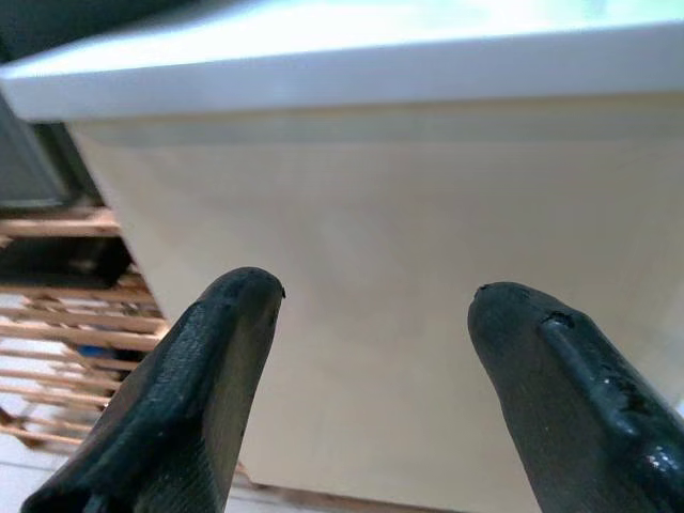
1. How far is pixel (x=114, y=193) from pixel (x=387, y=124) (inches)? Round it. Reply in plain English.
About 10 inches apart.
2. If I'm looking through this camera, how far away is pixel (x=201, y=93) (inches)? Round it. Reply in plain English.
Roughly 11 inches.
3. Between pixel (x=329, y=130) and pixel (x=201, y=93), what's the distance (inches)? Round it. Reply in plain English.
3 inches
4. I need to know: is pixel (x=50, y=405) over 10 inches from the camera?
Yes
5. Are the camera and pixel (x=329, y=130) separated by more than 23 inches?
No
